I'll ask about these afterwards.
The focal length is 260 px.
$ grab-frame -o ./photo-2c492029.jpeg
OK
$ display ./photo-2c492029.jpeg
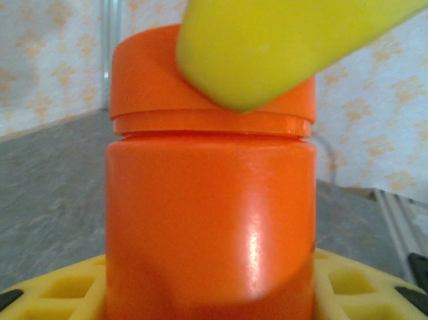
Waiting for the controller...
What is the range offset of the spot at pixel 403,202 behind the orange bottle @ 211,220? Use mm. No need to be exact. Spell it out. Five hundred eight millimetres.
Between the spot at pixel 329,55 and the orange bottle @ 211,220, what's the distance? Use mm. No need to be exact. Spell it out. Thirty-six millimetres.
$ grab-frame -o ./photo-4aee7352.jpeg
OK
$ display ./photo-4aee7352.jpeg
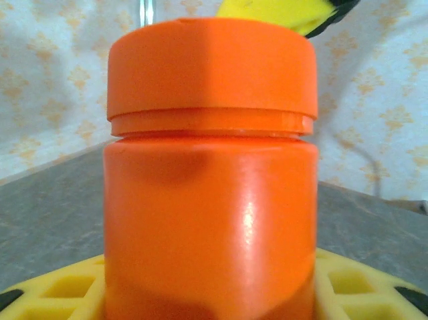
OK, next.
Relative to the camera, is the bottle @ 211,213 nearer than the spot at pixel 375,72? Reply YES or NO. YES.
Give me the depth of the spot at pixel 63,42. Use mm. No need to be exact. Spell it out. Five hundred thirty-four millimetres.
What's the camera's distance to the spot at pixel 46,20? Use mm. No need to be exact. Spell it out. Four hundred ninety-four millimetres.
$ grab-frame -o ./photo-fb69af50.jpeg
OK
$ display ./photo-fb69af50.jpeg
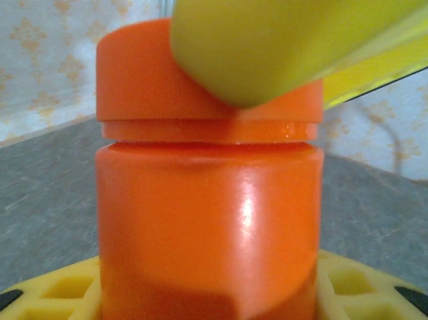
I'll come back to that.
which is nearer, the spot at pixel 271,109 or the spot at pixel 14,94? The spot at pixel 271,109.
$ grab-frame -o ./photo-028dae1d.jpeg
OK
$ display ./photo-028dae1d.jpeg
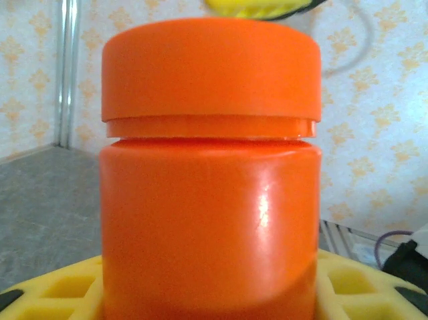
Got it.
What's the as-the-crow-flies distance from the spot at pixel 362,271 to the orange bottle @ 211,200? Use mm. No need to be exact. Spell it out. Forty-eight millimetres.
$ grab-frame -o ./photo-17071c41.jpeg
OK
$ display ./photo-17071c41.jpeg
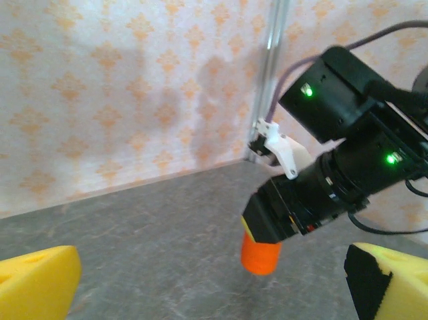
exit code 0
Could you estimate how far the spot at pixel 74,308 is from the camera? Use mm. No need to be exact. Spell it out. Three hundred twenty-two millimetres.
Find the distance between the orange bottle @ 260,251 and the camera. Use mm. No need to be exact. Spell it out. Three hundred forty-two millimetres.
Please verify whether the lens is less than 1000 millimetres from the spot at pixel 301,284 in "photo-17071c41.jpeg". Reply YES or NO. YES.
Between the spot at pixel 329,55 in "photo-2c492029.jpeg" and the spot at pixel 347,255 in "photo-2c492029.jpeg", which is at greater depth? The spot at pixel 347,255 in "photo-2c492029.jpeg".
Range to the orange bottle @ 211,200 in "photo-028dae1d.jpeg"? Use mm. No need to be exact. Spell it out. Forty-eight millimetres.
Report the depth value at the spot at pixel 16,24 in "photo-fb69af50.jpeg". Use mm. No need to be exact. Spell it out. Four hundred twenty-nine millimetres.
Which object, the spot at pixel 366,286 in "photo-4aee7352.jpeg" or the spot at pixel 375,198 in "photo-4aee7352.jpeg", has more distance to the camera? The spot at pixel 375,198 in "photo-4aee7352.jpeg".
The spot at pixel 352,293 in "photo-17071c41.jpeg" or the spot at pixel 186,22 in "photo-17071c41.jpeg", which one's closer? The spot at pixel 352,293 in "photo-17071c41.jpeg".
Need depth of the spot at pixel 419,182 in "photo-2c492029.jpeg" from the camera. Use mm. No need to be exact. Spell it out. Five hundred sixty-two millimetres.
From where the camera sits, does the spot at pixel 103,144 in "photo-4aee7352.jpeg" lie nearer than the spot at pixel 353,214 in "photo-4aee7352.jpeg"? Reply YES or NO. NO.
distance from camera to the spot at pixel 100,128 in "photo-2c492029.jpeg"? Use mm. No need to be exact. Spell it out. Six hundred eleven millimetres.
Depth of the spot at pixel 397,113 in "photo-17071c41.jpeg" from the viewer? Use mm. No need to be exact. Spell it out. Two hundred fourteen millimetres.
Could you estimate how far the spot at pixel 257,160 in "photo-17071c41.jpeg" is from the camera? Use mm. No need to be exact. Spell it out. Nine hundred sixteen millimetres.
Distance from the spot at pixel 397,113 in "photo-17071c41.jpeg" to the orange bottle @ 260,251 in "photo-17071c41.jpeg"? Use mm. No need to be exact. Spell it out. Two hundred twenty-two millimetres.
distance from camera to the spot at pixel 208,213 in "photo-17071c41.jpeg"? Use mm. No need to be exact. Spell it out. Five hundred fifty-three millimetres.
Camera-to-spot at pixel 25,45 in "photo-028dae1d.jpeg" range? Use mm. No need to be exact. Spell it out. Five hundred sixty-seven millimetres.
